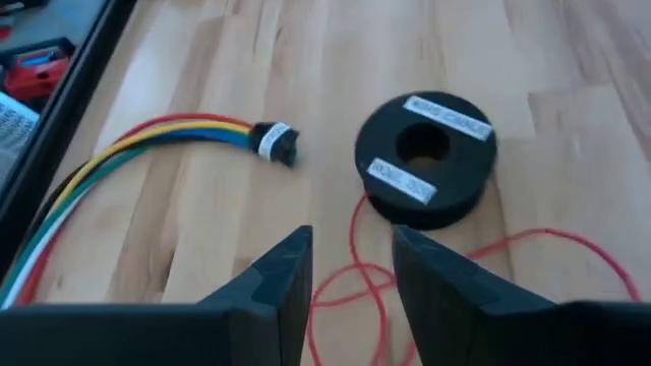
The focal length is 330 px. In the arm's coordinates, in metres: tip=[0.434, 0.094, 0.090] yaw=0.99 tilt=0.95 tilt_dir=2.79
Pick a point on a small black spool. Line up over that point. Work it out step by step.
Small black spool: pixel (414, 131)
Spot straight below the gripper: (390, 296)
Offset right in the picture ≈ 0.024 m
Offset up in the picture ≈ 0.074 m
Picture right, in the arm's axes = (cos(yaw), sin(yaw)) = (cos(0.99), sin(0.99)) = (0.549, 0.836)
Picture up, in the arm's axes = (-sin(yaw), cos(yaw)) = (-0.836, 0.549)
Move = offset right × picture right + offset up × picture up = 0.024 × (0.549, 0.836) + 0.074 × (-0.836, 0.549) = (-0.049, 0.061) m
New position = tip + move = (0.434, 0.094) + (-0.049, 0.061) = (0.385, 0.155) m
Distance to move = √((-0.049)² + 0.061²) = 0.078 m
Lined up before moving (within 0.02 m)? 0.078 ≥ 0.02, so no
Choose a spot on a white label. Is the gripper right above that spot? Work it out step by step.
White label: pixel (458, 121)
Spot straight below the gripper: (390, 296)
Offset right in the picture ≈ 0.046 m
Offset up in the picture ≈ 0.072 m
Picture right, in the arm's axes = (cos(yaw), sin(yaw)) = (cos(0.99), sin(0.99)) = (0.549, 0.836)
Picture up, in the arm's axes = (-sin(yaw), cos(yaw)) = (-0.836, 0.549)
Move = offset right × picture right + offset up × picture up = 0.046 × (0.549, 0.836) + 0.072 × (-0.836, 0.549) = (-0.035, 0.078) m
New position = tip + move = (0.434, 0.094) + (-0.035, 0.078) = (0.399, 0.172) m
Distance to move = √((-0.035)² + 0.078²) = 0.085 m
Lined up (within 0.02 m)? 0.085 ≥ 0.02, so no
